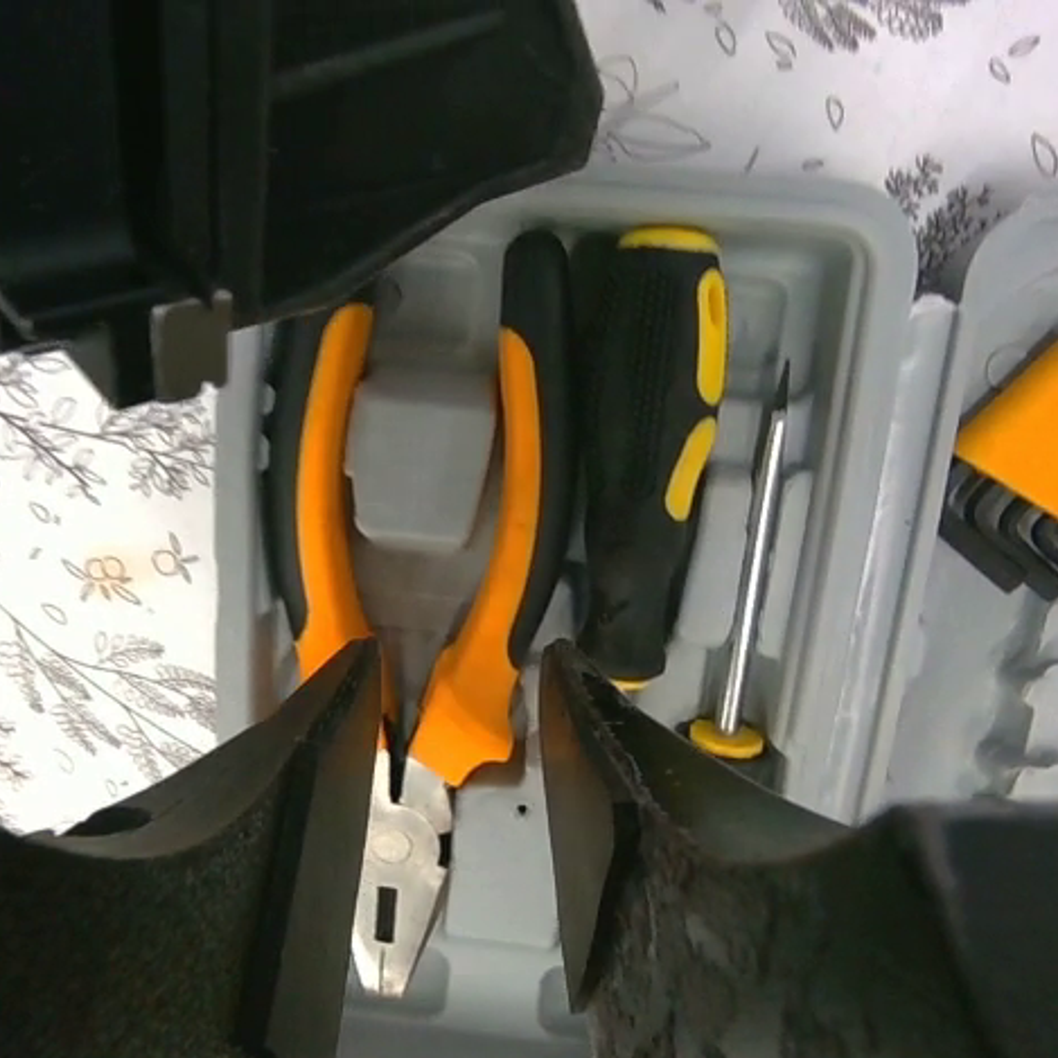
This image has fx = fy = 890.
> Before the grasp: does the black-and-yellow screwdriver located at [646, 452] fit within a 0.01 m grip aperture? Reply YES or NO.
NO
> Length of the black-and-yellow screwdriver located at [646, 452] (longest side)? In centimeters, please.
8.2 cm
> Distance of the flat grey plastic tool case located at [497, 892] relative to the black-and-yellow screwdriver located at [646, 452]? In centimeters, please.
9.8 cm
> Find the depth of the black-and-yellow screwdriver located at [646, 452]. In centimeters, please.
15.6 cm
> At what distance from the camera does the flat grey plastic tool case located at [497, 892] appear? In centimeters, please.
18.7 cm
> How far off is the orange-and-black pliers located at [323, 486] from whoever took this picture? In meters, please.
0.168 m
